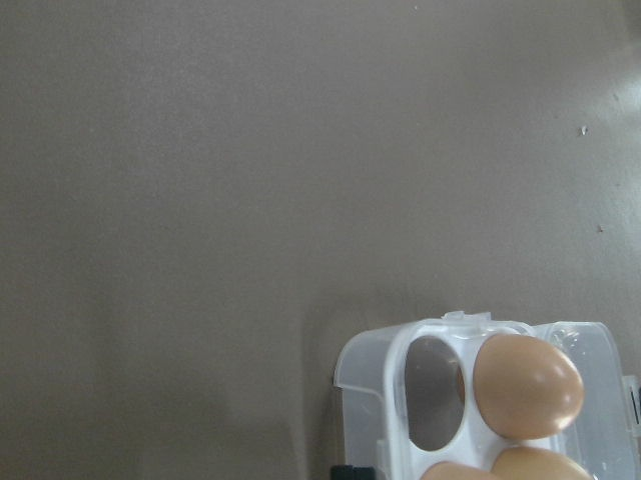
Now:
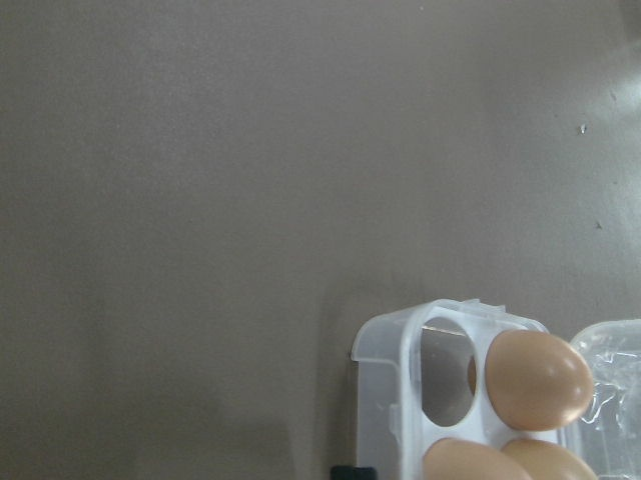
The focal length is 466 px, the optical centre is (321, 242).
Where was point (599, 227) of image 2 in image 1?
[600, 231]
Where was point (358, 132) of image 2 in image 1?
[347, 134]
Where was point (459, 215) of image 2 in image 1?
[453, 219]
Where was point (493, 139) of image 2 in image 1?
[489, 141]
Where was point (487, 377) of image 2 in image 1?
[475, 389]
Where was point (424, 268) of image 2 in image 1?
[415, 274]
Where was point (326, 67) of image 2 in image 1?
[314, 68]
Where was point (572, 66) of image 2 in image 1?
[573, 66]
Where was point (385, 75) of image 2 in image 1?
[376, 76]
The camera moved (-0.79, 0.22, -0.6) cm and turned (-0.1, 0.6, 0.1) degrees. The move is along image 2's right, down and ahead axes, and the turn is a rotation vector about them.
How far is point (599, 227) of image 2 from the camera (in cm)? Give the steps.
Match in image 1: (600, 231)
Lens distortion: small
Corrected for the turn = (600, 231) rotated by (0.1, -0.6, -0.1) degrees = (593, 230)
Shift in x = 593 − 599 = -6 px, too small to triangulate
Estimated depth ≈ 39.1 cm
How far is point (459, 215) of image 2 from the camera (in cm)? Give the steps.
Match in image 1: (453, 219)
Lens distortion: small
Corrected for the turn = (453, 219) rotated by (0.1, -0.6, -0.1) degrees = (448, 218)
Shift in x = 448 − 459 = -11 px
Pixels from centre = 448 − 321 = 127 px
Depth = (focal length × move right − pixels from centre × move ahead) ÷ shift = (466 × (-0.79) − 127 × (-0.6)) ÷ (-11) = (-368.14 − (-76.2)) ÷ (-11) = -291.94 ÷ (-11) = 26.5 cm
